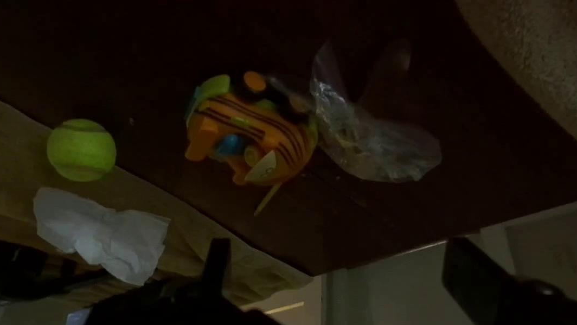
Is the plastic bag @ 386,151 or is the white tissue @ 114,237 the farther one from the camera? The white tissue
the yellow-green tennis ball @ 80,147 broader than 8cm No
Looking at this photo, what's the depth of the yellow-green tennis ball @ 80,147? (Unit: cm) 37.3cm
